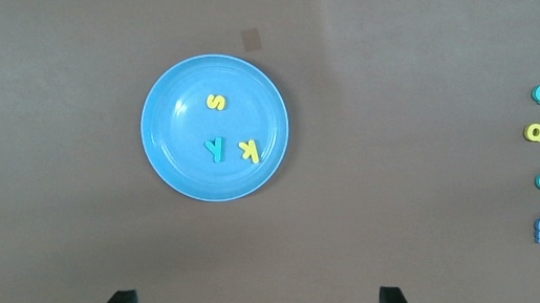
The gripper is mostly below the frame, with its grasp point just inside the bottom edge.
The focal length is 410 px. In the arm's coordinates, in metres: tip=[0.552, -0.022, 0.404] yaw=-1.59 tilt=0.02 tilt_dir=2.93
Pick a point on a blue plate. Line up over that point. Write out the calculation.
Blue plate: pixel (197, 133)
Going straight down, the gripper lands at: (280, 159)
Gap right in the picture ≈ -0.114 m
Gap up in the picture ≈ 0.036 m
Picture right, in the arm's axes = (cos(yaw), sin(yaw)) = (cos(-1.59), sin(-1.59)) = (-0.019, -1.000)
Picture up, in the arm's axes = (-sin(yaw), cos(yaw)) = (1.000, -0.019)
Move = gap right × picture right + gap up × picture up = -0.114 × (-0.019, -1.000) + 0.036 × (1.000, -0.019) = (0.038, 0.113) m
Goal = tip + move = (0.552, -0.022) + (0.038, 0.113) = (0.590, 0.091) m
Distance to move = √(0.038² + 0.113²) = 0.119 m
Lined up to begin with (within 0.02 m)? 0.119 ≥ 0.02, so no
